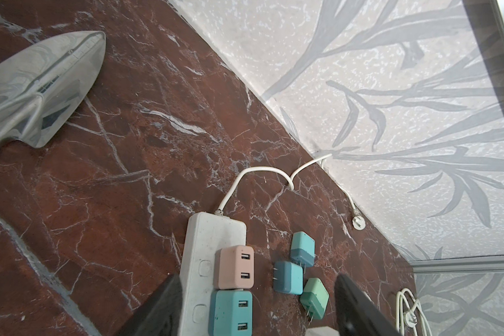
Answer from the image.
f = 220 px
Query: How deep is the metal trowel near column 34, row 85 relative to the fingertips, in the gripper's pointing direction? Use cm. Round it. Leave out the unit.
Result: 17
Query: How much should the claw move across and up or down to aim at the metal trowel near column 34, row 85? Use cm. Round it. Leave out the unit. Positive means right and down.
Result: -22, -5
